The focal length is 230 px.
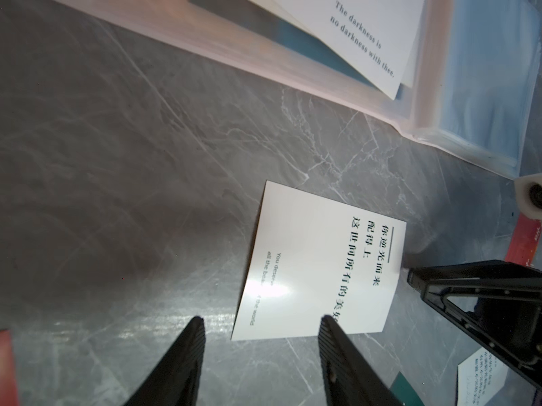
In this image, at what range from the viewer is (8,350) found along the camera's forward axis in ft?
0.296

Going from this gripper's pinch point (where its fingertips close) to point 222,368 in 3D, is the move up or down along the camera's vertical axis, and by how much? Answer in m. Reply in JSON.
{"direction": "down", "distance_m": 0.044}

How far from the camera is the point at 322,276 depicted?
0.166 m

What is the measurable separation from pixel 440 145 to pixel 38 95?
271mm

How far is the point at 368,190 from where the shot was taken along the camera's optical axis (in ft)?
0.587

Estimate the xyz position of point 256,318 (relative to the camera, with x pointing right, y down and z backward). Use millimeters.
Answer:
(-9, 68, -144)

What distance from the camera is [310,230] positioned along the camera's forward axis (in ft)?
0.513

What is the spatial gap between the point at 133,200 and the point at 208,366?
9.8 centimetres

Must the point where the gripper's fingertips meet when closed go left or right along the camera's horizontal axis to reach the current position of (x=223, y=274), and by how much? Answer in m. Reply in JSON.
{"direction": "left", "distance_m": 0.025}

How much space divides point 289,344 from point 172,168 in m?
0.132

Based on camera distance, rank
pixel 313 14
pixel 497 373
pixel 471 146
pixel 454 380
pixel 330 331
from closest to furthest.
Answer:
1. pixel 330 331
2. pixel 313 14
3. pixel 471 146
4. pixel 454 380
5. pixel 497 373

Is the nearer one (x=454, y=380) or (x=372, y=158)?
(x=372, y=158)

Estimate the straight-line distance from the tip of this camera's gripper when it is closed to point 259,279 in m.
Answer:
0.047

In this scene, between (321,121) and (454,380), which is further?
(454,380)

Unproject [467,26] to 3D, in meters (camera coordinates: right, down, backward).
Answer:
(0.151, -0.128, -0.178)

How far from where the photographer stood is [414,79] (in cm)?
16.1

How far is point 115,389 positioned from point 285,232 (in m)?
0.115

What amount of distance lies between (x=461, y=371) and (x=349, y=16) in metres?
0.378

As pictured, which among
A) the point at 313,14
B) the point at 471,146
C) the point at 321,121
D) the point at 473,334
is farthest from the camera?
the point at 471,146

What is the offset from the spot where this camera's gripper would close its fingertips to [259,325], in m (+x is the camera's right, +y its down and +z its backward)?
(-0.004, 0.024, -0.050)

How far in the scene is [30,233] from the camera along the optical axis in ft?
0.295

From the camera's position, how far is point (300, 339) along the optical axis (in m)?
0.163

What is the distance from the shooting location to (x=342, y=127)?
160 millimetres

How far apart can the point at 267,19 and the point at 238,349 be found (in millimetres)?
172

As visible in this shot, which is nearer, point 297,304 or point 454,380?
point 297,304

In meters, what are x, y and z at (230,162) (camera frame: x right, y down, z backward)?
(-0.023, -0.021, -0.126)

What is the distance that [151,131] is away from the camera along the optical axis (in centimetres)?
10.6
